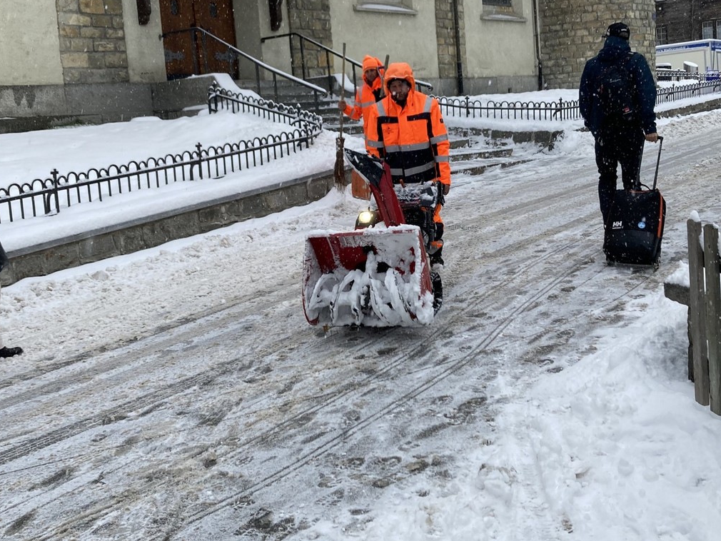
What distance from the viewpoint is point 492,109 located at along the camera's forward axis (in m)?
17.1

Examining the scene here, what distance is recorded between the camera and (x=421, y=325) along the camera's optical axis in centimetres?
523

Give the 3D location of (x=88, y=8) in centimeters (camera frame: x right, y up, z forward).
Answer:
(-447, 431, 1278)

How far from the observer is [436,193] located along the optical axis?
18.7ft

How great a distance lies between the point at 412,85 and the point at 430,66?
1420 cm

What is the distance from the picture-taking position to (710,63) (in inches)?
1504

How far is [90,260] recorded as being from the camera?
7737 mm

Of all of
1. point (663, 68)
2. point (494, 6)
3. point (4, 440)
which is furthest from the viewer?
point (663, 68)

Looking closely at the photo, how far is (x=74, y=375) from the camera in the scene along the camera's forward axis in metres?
5.12

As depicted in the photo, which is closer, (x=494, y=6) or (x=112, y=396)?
(x=112, y=396)

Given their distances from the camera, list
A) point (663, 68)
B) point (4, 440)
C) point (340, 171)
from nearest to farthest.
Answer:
point (4, 440), point (340, 171), point (663, 68)

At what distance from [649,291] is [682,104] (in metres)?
16.0

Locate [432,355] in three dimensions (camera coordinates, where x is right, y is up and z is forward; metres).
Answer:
(0.44, -0.52, 4.87)

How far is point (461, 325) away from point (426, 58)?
14814 mm

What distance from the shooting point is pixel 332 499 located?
3.29m

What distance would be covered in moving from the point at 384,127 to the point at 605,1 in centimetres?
1861

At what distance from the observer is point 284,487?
3.43 meters

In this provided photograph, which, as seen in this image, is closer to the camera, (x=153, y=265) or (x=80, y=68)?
(x=153, y=265)

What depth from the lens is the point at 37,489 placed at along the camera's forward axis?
361 cm

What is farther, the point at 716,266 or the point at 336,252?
the point at 336,252

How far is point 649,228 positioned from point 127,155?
696 cm

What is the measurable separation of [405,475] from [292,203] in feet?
22.6

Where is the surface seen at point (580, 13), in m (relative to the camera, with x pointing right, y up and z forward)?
(6.31, 7.37, 22.17)
